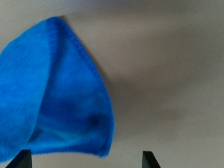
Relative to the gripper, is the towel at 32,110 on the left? yes
